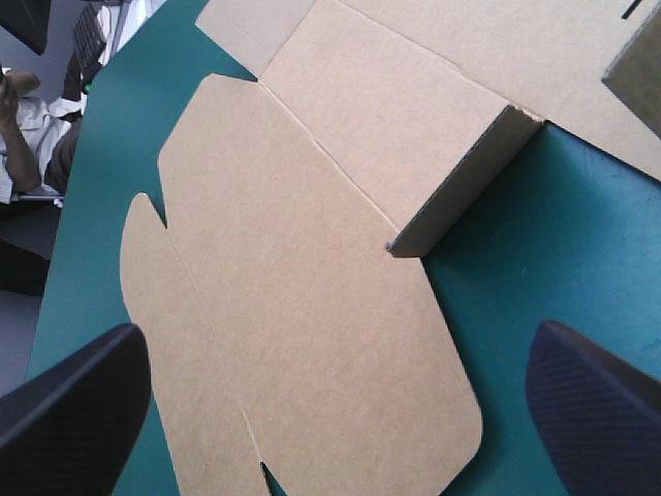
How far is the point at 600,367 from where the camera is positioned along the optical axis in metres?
0.095

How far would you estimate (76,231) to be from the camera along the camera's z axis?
0.734 meters

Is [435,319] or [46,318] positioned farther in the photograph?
[46,318]

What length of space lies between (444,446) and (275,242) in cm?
20.3

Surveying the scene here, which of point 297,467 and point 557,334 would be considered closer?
point 557,334

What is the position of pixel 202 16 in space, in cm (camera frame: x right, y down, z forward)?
(-14.1, -23.2, 57.3)

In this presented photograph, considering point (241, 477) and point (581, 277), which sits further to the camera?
point (241, 477)

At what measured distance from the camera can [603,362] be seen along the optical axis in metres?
0.097

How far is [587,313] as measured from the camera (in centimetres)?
23.2

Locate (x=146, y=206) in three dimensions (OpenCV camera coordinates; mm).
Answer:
(-212, -21, 591)

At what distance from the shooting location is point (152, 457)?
0.439m

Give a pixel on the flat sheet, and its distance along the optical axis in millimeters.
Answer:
(311, 311), 355 millimeters

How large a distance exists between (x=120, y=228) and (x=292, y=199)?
31.9cm

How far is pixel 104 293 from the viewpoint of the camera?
0.605 meters

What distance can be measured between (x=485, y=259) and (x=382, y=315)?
0.073 meters

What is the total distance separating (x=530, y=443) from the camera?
23.3 centimetres

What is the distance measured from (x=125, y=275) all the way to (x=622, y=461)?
0.564 meters

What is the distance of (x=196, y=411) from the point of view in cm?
41.3
